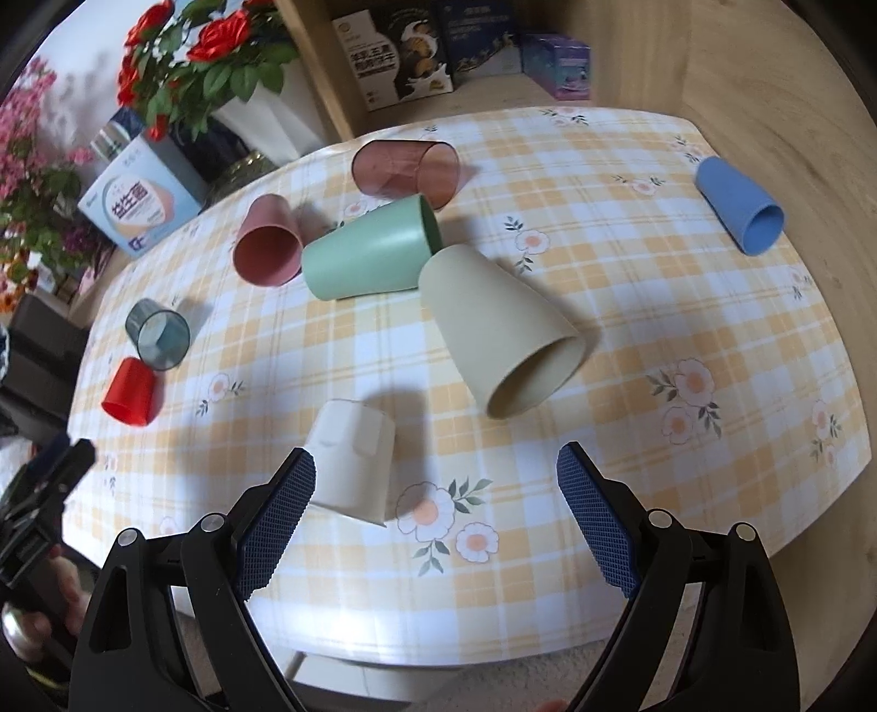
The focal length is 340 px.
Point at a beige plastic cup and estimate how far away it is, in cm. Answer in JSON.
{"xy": [510, 342], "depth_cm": 16.6}
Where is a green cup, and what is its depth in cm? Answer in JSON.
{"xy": [379, 253], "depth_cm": 22.9}
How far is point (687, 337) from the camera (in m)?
0.210
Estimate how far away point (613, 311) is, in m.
0.232
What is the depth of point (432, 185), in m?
0.297
